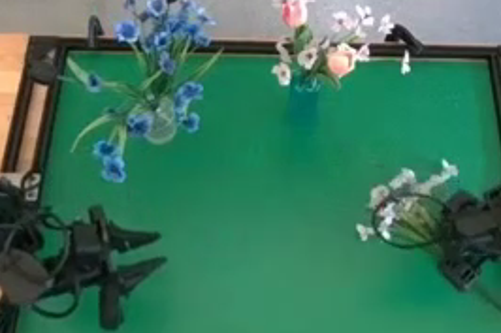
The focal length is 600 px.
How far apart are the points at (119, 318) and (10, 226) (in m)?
0.20
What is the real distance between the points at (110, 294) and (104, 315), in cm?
2.8
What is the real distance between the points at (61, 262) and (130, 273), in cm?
10.0
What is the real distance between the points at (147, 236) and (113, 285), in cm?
9.4
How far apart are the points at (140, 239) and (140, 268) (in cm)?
5.1
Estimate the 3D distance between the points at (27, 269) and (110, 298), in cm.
11.6
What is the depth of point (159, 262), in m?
0.88
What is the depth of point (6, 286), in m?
0.76
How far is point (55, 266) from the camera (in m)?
0.85
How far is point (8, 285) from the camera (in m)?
0.76
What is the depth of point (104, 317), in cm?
81.0
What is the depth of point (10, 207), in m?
0.92
